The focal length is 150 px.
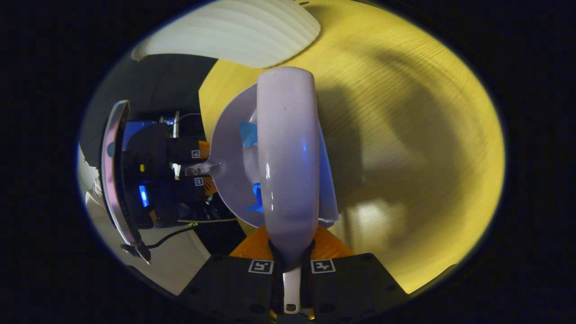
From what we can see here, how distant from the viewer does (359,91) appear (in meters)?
0.142

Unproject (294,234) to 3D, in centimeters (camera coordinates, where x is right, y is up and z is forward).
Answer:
(0.4, -5.5, 9.1)

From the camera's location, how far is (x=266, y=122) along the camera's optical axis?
88mm

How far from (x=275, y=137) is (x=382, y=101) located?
14.3 centimetres

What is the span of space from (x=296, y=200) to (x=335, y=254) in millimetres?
56

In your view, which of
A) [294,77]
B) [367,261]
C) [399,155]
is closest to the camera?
[367,261]

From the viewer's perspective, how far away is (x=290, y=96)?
83 mm

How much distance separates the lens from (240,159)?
263 millimetres

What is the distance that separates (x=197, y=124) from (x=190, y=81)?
63.3 centimetres

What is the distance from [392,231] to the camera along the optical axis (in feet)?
0.436

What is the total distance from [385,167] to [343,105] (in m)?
0.101

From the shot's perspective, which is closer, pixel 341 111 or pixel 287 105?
pixel 287 105

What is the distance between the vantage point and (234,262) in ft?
0.212

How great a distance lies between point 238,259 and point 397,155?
0.183m

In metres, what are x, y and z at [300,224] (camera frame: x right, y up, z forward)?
(0.008, -0.046, 0.090)

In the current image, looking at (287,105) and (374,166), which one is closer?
(287,105)

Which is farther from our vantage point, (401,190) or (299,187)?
(401,190)

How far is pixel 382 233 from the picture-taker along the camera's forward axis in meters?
0.142

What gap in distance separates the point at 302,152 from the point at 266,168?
2.5cm

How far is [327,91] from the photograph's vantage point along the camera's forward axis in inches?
6.56

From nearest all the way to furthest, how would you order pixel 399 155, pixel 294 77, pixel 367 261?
pixel 367 261
pixel 294 77
pixel 399 155

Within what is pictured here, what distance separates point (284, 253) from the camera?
3.67 inches

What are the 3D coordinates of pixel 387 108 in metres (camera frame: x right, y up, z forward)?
(0.115, 0.075, 0.126)
